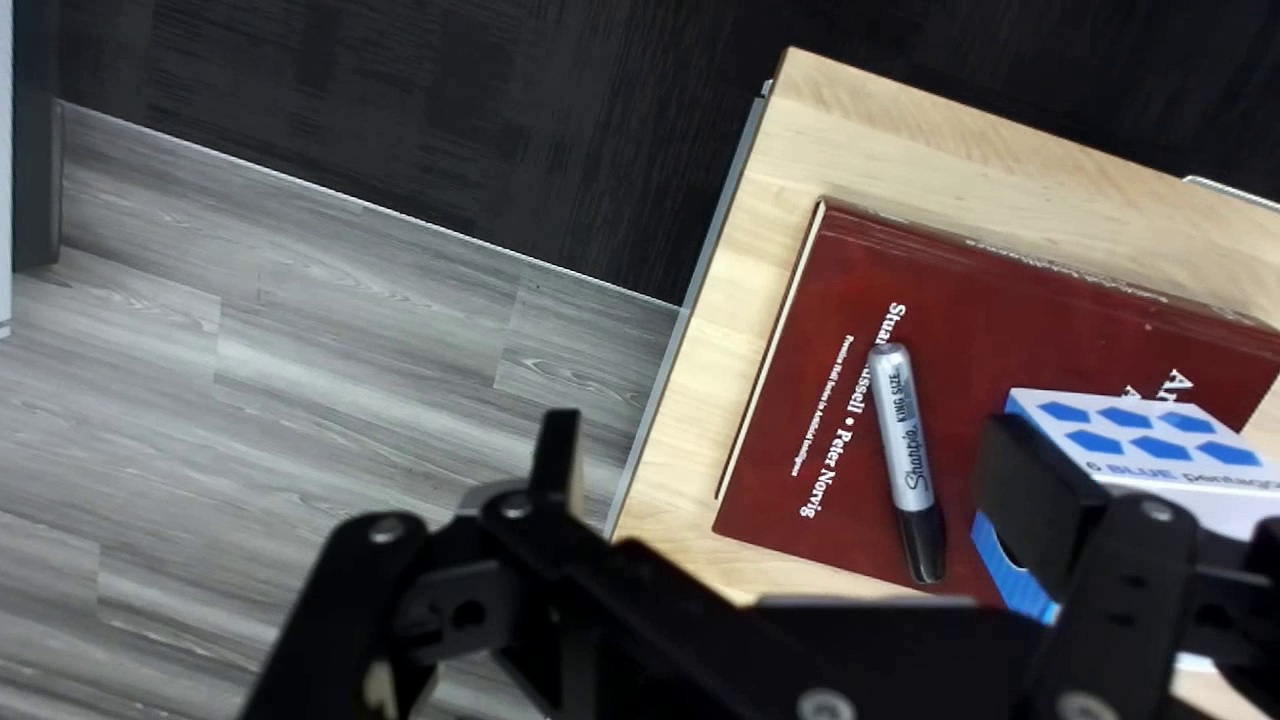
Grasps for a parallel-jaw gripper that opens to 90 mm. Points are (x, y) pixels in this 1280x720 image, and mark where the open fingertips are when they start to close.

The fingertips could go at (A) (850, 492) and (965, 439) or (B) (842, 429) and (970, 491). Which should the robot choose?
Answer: A

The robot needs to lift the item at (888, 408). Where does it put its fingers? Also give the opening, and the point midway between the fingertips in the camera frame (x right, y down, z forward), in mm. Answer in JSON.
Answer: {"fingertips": [[866, 473], [945, 457]], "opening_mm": 42, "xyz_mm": [142, 56, 398]}

